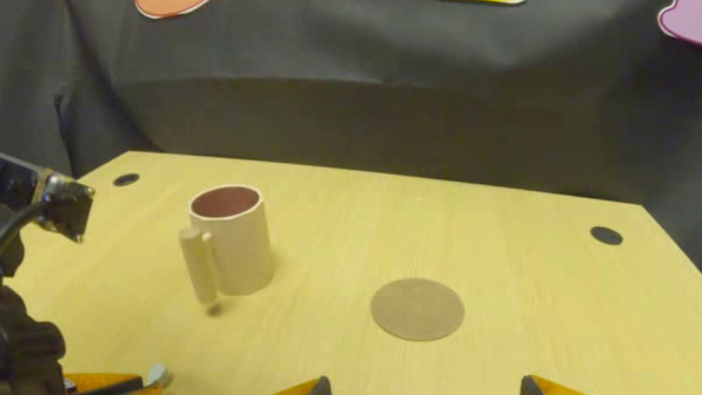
1. How far is point [306, 206] from where the picture was taken, in millimetres?
532 mm
2. Need the farther of point [617, 64] and point [333, 13] from the camera.
point [333, 13]
3. Any idea how far point [617, 64] is from point [650, 156], in millimetres?
195 mm
4. point [555, 119] further from lens than point [202, 309]
(Y/N)
Y
5. How much distance lies between point [555, 119] and point [306, 206], point to point, in millimetres?
409 mm
